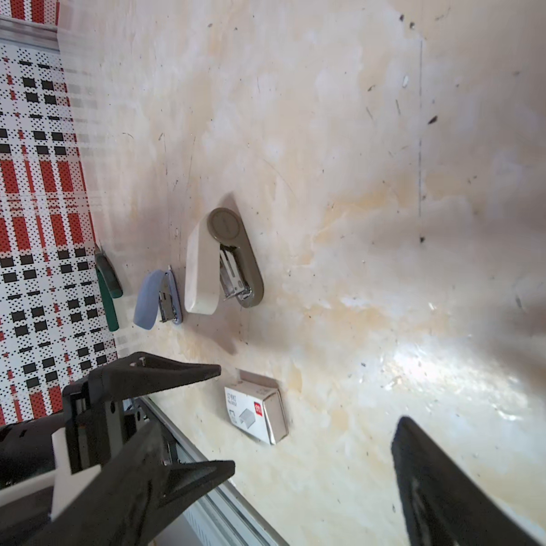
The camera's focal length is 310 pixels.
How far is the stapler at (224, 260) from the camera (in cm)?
20.3
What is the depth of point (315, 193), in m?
0.160
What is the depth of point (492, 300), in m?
0.105
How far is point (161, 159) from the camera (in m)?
0.317
